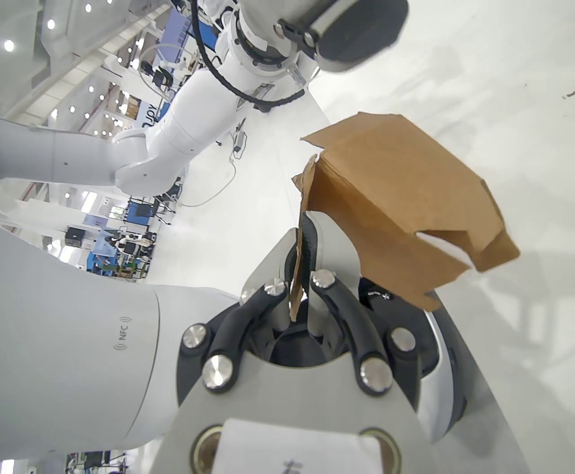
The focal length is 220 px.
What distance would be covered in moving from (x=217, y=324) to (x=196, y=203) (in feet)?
12.09

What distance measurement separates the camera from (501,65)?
22.9 centimetres

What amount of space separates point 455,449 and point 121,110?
698.9cm

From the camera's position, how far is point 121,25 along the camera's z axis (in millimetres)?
4448

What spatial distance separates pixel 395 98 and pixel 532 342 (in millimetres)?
337

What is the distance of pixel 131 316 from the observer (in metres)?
0.25

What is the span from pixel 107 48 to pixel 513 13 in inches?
278.55

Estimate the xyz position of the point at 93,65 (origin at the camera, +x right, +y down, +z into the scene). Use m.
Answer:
(-4.415, -3.538, 4.229)

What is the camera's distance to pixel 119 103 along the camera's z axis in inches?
184.69

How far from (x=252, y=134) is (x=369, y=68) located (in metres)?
2.29

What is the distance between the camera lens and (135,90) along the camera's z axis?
459.6 cm

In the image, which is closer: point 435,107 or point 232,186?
point 435,107

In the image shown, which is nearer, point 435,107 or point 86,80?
point 435,107

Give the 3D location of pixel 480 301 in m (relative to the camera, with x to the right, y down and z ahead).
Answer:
(0.172, 0.069, 0.195)

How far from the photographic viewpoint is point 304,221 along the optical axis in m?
0.12

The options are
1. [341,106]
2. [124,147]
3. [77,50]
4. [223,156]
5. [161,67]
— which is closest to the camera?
[124,147]

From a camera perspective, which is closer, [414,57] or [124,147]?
[414,57]

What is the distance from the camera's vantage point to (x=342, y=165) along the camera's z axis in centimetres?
13.4

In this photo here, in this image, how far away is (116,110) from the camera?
4.69 metres

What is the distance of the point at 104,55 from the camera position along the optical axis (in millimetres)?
4304

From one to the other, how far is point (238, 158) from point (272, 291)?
2.73m

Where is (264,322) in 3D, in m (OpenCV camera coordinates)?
(-0.010, 0.034, 0.077)

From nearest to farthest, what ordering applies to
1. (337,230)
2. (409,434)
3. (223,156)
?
(409,434) < (337,230) < (223,156)
